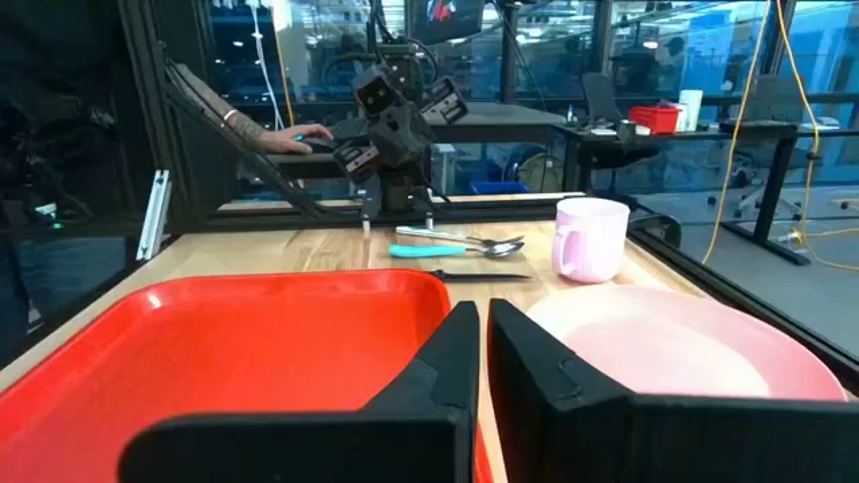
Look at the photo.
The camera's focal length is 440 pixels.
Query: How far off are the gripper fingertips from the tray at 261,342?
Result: 0.365 metres.
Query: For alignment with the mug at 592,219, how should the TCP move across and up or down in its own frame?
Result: Right by 0.166 metres, then down by 0.097 metres.
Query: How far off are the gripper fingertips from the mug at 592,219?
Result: 0.427 metres.
